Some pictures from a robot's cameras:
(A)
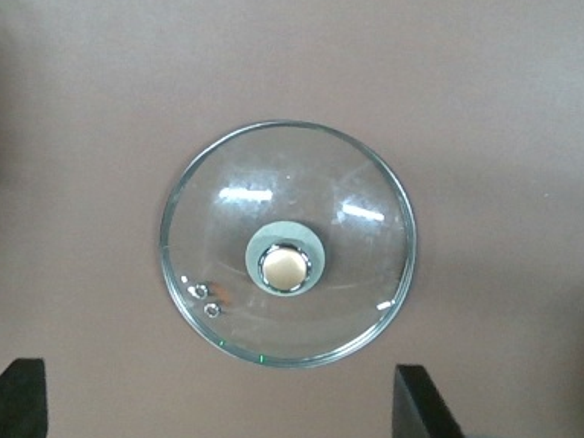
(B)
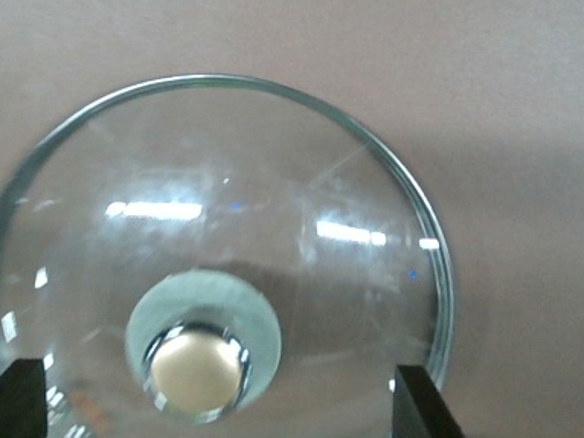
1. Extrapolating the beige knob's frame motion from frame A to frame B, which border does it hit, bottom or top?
bottom
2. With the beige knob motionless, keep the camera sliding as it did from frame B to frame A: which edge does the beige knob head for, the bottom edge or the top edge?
the top edge
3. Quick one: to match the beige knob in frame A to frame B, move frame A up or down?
down
